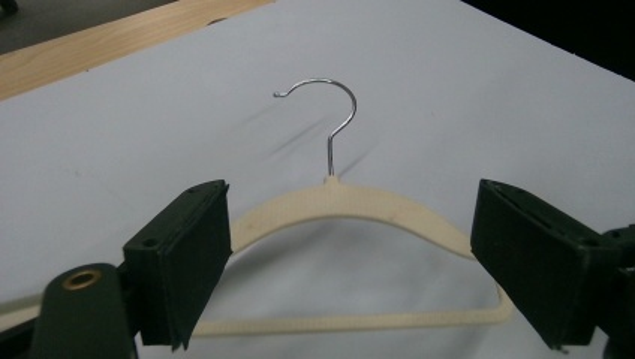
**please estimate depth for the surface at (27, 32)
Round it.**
49 in

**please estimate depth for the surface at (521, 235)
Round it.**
3 in

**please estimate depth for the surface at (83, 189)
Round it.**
8 in

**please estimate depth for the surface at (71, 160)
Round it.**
8 in

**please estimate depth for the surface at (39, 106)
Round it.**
9 in

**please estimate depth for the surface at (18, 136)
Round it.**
9 in

